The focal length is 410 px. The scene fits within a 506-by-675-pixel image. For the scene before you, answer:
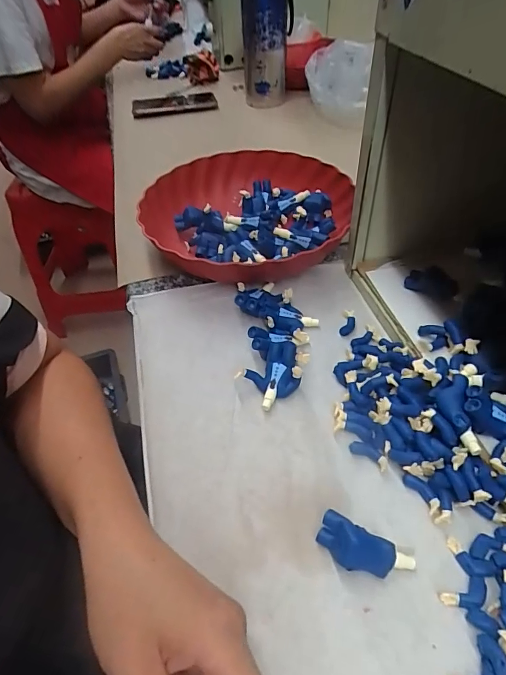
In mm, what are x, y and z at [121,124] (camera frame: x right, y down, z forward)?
(-304, -493, 951)

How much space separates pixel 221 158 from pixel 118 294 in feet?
3.024

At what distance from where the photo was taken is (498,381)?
0.306 m

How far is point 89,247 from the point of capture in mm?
1609

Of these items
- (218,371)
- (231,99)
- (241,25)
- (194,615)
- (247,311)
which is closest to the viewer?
(194,615)

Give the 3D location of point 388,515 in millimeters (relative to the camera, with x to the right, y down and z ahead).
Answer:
(90, 119, 275)

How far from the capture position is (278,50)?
76.3cm

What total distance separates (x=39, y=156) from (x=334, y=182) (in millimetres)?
817

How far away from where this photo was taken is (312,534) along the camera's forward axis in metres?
0.265

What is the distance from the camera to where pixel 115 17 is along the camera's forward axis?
3.945 ft

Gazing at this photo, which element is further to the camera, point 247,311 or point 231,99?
point 231,99

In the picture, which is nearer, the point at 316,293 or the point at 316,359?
the point at 316,359

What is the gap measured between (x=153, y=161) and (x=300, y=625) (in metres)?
0.965

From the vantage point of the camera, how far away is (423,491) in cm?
28.0

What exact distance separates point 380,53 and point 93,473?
347 millimetres

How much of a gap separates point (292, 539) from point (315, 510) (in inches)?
0.95

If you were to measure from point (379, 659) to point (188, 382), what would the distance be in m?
0.229

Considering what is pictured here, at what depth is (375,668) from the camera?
8.70 inches

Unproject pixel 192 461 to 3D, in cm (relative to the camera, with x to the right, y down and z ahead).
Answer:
(-4.5, 9.3, 30.9)

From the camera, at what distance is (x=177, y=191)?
531mm

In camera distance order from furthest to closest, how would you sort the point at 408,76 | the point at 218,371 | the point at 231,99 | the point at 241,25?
1. the point at 231,99
2. the point at 241,25
3. the point at 218,371
4. the point at 408,76

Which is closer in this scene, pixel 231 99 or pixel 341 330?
pixel 341 330

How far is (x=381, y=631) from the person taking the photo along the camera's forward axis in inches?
9.11
